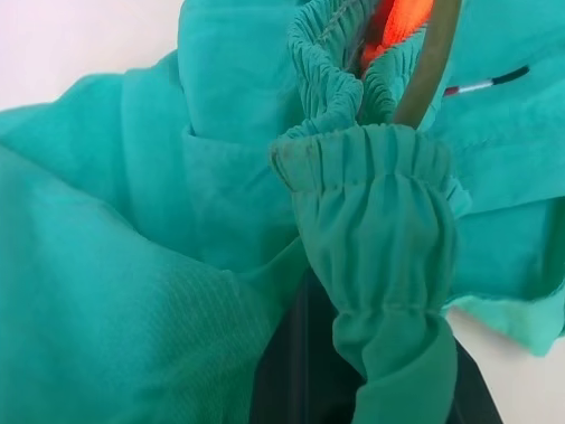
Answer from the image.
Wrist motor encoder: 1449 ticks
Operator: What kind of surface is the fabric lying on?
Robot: A plain, pale, whitish surface
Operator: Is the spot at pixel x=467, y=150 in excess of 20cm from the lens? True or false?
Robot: false
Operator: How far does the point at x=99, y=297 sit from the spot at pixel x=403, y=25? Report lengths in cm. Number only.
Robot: 10.3
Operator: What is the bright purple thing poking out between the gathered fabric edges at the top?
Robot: The bright thing between the gathered edges at the top is orange, not purple.
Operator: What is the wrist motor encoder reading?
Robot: 1449 ticks
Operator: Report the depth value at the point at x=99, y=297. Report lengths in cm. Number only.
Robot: 9.6
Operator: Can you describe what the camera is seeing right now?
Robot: Teal-green fabric, which looks like clothing, is spread and bunched over a pale surface. A gathered, elastic-edged piece of the fabric rises in the foreground near dark gripper parts at the bottom. Something bright orange and an olive-brown strip show near the top.
